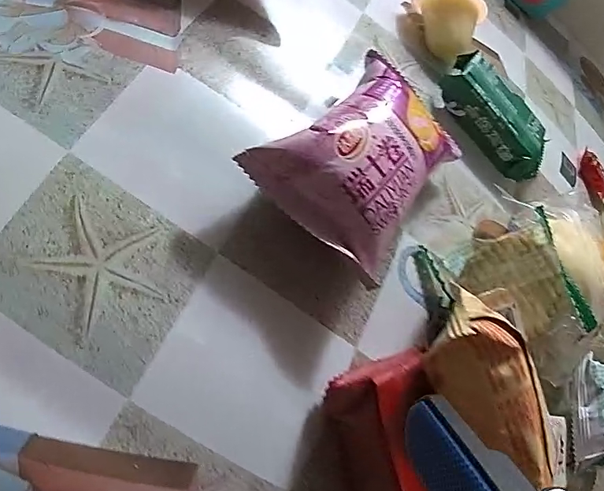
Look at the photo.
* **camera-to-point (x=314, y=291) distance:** 18.6 centimeters
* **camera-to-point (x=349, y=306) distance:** 19.2 centimeters
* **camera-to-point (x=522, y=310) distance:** 20.3 centimeters
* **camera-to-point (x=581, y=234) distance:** 23.3 centimeters
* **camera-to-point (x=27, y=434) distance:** 12.2 centimeters
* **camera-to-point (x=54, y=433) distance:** 12.6 centimeters
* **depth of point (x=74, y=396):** 13.3 centimeters
